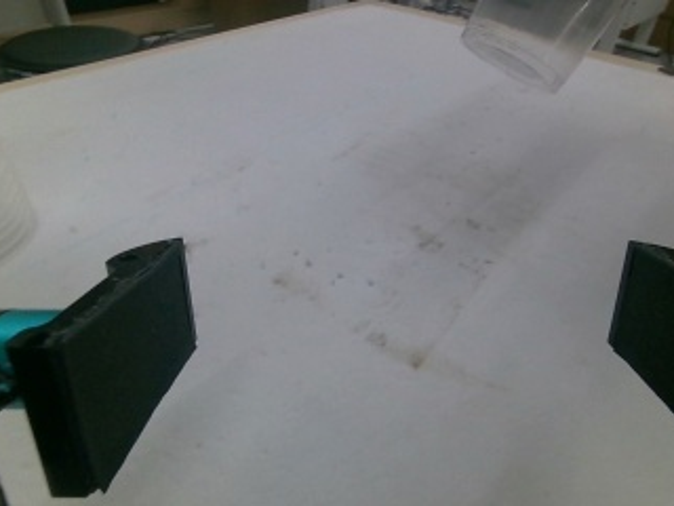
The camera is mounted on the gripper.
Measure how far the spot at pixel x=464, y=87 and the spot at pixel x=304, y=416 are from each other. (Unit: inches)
13 in
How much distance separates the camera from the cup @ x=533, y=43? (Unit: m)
0.19 m
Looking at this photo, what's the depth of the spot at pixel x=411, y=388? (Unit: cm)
16 cm
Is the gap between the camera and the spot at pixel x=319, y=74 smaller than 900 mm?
yes
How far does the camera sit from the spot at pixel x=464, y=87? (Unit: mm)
400 mm
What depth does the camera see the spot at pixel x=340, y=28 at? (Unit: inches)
21 in
